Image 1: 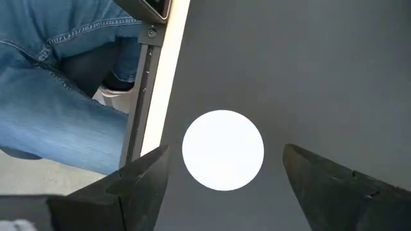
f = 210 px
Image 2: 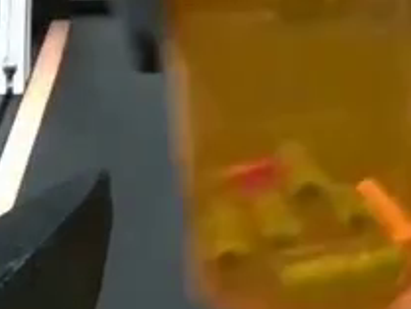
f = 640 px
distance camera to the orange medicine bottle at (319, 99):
8.2 cm
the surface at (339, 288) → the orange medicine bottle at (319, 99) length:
3.0 cm
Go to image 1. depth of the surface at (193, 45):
18.9 cm
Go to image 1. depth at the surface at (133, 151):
20.3 cm
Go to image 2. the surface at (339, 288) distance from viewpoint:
9.5 cm
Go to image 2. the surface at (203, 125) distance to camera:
8.9 cm
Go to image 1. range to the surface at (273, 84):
17.6 cm
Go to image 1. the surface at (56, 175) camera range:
94.6 cm
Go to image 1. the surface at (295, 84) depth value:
17.3 cm
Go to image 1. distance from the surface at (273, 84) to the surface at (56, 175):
111.5 cm
